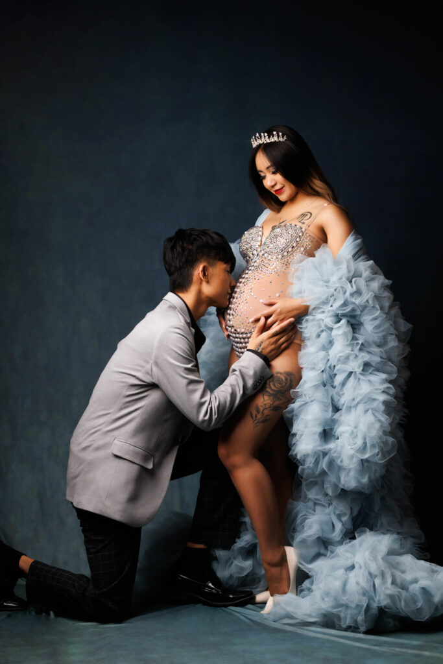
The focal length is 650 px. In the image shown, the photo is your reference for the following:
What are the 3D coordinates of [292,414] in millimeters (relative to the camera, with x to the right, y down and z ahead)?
(214, 250, 1976)

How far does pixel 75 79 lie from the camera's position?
9.86 ft

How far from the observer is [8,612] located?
2.06m

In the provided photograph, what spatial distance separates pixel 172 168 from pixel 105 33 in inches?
27.5

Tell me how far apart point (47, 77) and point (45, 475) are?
1.80 m

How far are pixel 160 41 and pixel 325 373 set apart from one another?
6.31 feet

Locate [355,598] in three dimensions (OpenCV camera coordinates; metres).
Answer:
(0.36, 0.72, 1.77)

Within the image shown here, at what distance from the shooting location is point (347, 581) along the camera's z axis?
1.80m

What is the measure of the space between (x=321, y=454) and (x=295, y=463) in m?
0.29

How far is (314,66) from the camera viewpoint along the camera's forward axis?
292 cm

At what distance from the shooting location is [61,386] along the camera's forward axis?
2900mm

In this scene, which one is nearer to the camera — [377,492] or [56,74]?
[377,492]

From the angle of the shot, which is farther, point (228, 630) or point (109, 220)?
point (109, 220)

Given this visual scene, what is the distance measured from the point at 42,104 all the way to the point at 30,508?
5.96ft

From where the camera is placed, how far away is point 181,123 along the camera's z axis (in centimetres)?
302

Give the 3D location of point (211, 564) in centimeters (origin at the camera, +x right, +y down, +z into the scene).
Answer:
(-3, 79, 222)

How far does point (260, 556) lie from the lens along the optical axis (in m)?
2.17

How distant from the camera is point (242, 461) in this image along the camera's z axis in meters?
2.01

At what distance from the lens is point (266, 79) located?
297cm

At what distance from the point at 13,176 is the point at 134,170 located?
55cm

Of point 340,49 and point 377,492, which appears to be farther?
point 340,49
